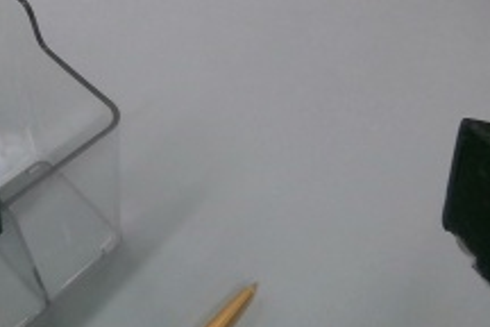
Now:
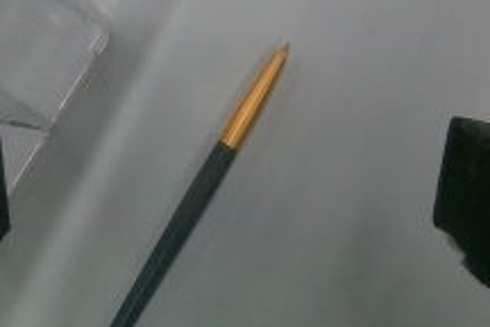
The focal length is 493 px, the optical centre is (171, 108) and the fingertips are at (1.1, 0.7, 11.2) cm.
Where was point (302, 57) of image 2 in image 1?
[267, 298]
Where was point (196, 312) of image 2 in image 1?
out of view
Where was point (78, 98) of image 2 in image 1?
[78, 284]
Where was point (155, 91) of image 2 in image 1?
[142, 293]
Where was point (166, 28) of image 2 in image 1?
[162, 248]
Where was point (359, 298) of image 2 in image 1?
out of view
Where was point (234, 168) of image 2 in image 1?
out of view
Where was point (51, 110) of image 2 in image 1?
[54, 287]
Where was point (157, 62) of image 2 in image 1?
[149, 271]
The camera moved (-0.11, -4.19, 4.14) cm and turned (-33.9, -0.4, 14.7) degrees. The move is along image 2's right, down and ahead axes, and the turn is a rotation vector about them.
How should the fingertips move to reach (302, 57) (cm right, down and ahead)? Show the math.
In image 1: (267, 298)
Lens distortion: small
Without the rotation = (267, 298) rotated by (33.9, 0.4, -14.7) degrees = (274, -31)
Parallax in y = -31 − 57 = -88 px
Pixels from centre = -31 − 108 = -139 px
Depth = (focal length × move down − pixels from centre × move ahead) ÷ parallax = (493 × (-4.19) − (-139) × 4.14) ÷ (-88) = (-2065.67 − (-575.46)) ÷ (-88) = -1490.21 ÷ (-88) = 16.9 cm
Right of the camera = (x − centre x) × depth ÷ focal length = (302 − 171) × 16.9 ÷ 493 = 4.5 cm
Down from the camera = (y − centre y) × depth ÷ focal length = (57 − 108) × 16.9 ÷ 493 = -1.7 cm
From the fingertips = (right, down, depth) − fingertips = (4.5, -1.7, 16.9) − (1.1, 0.7, 11.2) = (3.4, -2.4, 5.7) cm
Is that point where the fingertips would close? no
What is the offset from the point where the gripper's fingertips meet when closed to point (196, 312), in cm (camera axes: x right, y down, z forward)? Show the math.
In image 1: out of view, so can't triangulate
Estimated depth ≈ 16.3 cm
Right of the camera = (x − centre x) × depth ÷ focal length = (196 − 171) × 16.3 ÷ 493 = 0.8 cm
Down from the camera = (y − centre y) × depth ÷ focal length = (312 − 108) × 16.3 ÷ 493 = 6.7 cm
From the fingertips = (right, down, depth) − fingertips = (0.8, 6.7, 16.3) − (1.1, 0.7, 11.2) = (-0.3, 6.0, 5.1) cm
Is that point where the fingertips would close? no
